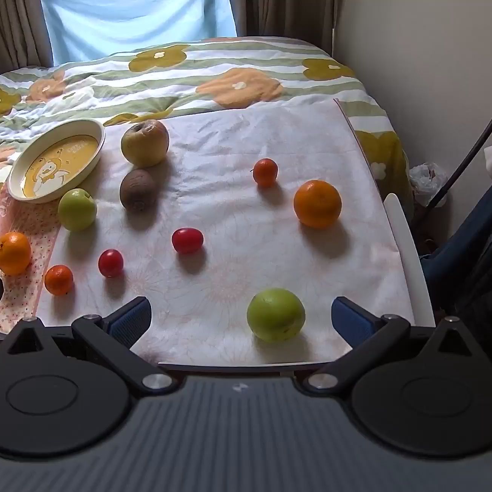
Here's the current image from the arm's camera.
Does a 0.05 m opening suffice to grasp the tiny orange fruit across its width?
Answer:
Yep
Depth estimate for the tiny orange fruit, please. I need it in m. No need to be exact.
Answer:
Roughly 0.37 m
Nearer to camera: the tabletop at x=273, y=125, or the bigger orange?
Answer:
The bigger orange
